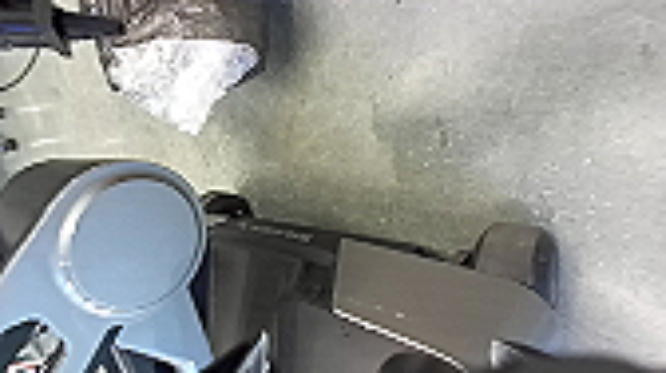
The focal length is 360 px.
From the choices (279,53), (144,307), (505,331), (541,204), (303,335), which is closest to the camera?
(505,331)

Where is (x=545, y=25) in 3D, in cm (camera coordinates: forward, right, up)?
(38.7, 23.0, 17.4)

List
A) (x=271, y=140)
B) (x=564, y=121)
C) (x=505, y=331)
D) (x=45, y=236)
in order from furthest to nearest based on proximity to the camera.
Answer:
(x=271, y=140) → (x=564, y=121) → (x=505, y=331) → (x=45, y=236)

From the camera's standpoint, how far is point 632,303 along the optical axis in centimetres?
40.4

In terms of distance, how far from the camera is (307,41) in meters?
0.577

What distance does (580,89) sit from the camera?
15.08 inches

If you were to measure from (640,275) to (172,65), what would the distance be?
25.04 inches

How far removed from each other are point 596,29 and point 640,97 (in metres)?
0.080

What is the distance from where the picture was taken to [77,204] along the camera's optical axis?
0.267 metres

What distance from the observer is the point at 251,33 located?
509 mm

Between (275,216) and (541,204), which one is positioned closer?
(541,204)

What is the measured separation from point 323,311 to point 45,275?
0.718 feet

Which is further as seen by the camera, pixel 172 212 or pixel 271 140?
pixel 271 140

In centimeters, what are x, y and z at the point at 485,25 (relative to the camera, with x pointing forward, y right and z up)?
(42.1, 18.0, 18.9)

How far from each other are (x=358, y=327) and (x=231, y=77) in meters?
0.403

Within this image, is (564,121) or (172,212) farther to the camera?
(564,121)

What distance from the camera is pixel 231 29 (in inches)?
19.21

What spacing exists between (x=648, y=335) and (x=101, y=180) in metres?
0.576

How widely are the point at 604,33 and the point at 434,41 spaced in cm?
17.8

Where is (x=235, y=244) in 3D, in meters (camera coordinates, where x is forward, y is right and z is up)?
(0.496, -0.133, -0.080)

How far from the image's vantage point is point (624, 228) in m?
0.391

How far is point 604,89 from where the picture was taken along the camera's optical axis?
0.371m

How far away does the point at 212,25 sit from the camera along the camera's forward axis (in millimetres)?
477
